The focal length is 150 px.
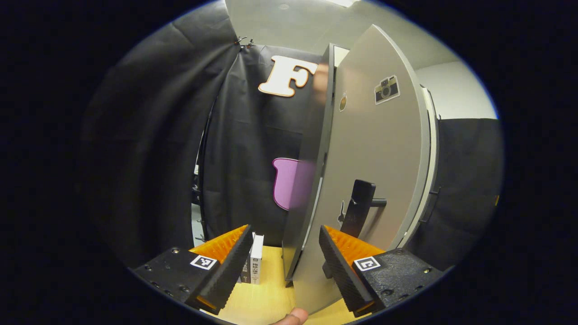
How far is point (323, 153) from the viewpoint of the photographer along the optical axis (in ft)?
1.011

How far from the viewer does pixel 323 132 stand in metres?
0.307

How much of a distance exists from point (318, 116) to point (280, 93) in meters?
0.350

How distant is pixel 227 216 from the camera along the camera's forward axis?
0.623m

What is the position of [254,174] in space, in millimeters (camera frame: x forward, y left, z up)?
(635, 149, -52)

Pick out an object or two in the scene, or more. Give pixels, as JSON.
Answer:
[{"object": "counter", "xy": [262, 298]}]

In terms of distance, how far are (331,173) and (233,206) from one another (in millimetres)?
535

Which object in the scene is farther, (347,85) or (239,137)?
(239,137)

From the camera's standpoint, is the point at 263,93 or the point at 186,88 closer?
the point at 186,88

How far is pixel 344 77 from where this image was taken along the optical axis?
26.1 centimetres

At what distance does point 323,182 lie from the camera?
12.25 inches

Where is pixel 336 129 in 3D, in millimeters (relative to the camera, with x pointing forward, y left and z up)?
(290, -103, 85)

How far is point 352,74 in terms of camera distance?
226 millimetres

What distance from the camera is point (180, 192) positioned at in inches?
18.50

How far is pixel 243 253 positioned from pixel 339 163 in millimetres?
224

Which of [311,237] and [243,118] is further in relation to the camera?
[243,118]

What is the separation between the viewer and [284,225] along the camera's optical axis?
66.9 cm

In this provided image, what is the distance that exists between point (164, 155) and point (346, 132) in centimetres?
59.1
